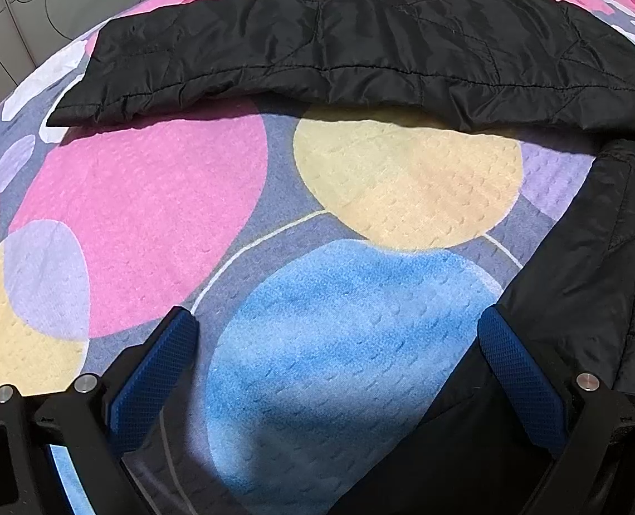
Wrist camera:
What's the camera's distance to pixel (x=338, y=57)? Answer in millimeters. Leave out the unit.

150

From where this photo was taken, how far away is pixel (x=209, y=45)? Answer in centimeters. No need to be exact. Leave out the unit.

16

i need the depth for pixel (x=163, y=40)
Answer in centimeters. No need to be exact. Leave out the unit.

17

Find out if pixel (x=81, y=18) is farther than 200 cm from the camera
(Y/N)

N

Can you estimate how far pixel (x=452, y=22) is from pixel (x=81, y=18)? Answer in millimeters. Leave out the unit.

1737

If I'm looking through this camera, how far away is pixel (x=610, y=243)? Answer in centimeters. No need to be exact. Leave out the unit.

10

